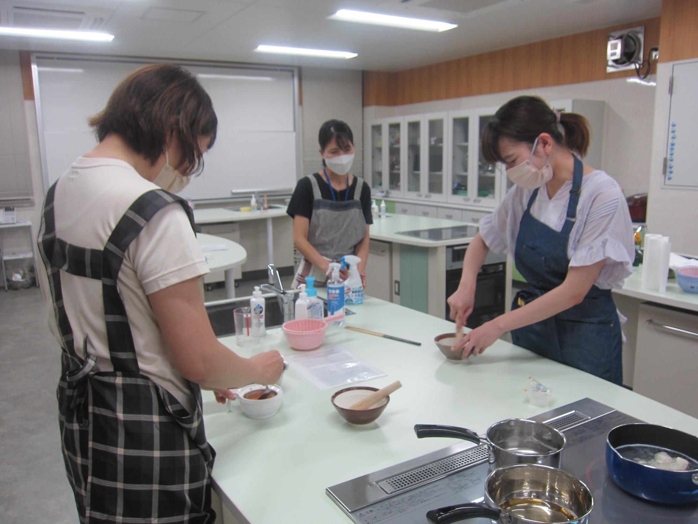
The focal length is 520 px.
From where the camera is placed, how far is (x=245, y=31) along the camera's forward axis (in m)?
4.88

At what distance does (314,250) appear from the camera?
259cm

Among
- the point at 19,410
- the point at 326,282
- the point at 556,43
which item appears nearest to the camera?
the point at 326,282

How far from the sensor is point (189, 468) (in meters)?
1.02

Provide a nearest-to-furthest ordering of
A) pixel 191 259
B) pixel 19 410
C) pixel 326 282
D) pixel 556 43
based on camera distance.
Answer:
pixel 191 259 → pixel 326 282 → pixel 19 410 → pixel 556 43

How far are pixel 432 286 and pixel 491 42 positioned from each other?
3.13 m

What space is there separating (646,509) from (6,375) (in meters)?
4.09

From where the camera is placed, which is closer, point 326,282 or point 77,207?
point 77,207

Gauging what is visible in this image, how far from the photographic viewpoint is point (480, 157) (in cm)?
581

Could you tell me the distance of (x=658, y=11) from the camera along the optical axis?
14.1 feet

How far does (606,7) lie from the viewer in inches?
165

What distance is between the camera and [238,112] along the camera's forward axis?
22.0 feet

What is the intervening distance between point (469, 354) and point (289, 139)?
5.97 meters

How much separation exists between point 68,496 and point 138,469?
5.89 ft

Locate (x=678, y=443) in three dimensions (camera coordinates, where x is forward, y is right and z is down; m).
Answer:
(1.04, 0.65, 0.36)

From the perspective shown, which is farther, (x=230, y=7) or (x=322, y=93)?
(x=322, y=93)

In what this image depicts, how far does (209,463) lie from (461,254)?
2.99m

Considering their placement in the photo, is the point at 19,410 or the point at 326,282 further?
the point at 19,410

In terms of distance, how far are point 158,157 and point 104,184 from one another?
14cm

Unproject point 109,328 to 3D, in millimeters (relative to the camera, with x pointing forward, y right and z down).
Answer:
(960, -438, 122)

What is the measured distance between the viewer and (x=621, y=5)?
4.09 metres

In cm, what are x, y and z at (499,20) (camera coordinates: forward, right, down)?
(452, 130, -208)

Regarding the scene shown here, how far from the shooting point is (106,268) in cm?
93
